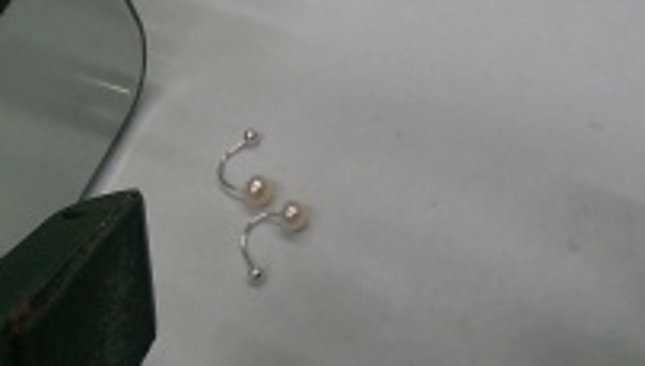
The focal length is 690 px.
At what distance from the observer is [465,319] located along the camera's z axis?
0.121 metres

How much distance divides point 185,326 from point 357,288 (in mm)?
32

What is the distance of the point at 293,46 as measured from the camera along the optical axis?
150 mm

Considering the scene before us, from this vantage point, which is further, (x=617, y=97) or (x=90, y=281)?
(x=617, y=97)

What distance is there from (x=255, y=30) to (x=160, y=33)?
21 mm

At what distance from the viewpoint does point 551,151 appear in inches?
5.26

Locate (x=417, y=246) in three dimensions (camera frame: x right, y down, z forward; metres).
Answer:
(0.018, 0.012, 0.128)

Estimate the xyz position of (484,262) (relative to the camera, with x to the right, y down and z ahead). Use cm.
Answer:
(3.0, 1.5, 12.5)

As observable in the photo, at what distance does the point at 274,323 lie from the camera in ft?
0.408

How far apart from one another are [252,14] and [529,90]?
0.204 feet

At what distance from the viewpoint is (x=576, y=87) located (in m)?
0.139

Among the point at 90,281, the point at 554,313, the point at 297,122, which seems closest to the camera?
the point at 90,281

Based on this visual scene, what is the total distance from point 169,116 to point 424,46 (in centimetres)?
5.5

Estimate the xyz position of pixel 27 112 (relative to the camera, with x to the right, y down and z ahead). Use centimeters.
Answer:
(-4.9, -1.2, 11.8)

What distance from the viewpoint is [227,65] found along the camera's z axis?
0.491 ft

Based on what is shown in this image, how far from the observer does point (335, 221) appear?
0.433 feet

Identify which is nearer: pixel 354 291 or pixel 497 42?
pixel 354 291

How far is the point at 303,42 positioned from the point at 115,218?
0.261 feet

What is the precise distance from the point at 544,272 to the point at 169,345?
6.9 centimetres

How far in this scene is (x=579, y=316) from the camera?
0.391 feet

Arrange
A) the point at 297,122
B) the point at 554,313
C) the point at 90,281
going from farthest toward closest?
the point at 297,122 → the point at 554,313 → the point at 90,281

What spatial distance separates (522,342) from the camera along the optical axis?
0.118 m

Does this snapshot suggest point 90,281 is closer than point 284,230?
Yes
